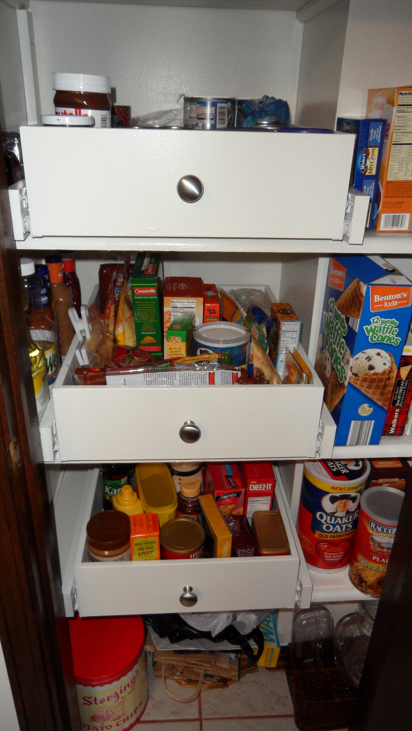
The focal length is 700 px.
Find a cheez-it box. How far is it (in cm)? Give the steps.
Pixel: (257, 487)
Edges: (251, 522), (259, 462)
Size in the image = √((259 - 251)² + (522 - 462)²) = 61 px
Physical size ≈ 12.1 cm
Distance from the camera = focal length · physical size / size in the image = 700 · 12.1 / 61 = 138.9 cm
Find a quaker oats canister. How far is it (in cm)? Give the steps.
Pixel: (330, 510)
Edges: (320, 570), (339, 460)
Size in the image = √((339 - 320)² + (570 - 460)²) = 112 px
Physical size ≈ 21.8 cm
Distance from the camera = focal length · physical size / size in the image = 700 · 21.8 / 112 = 136.2 cm
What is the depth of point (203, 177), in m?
1.035
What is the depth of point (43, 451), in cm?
113.7
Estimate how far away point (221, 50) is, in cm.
135.9
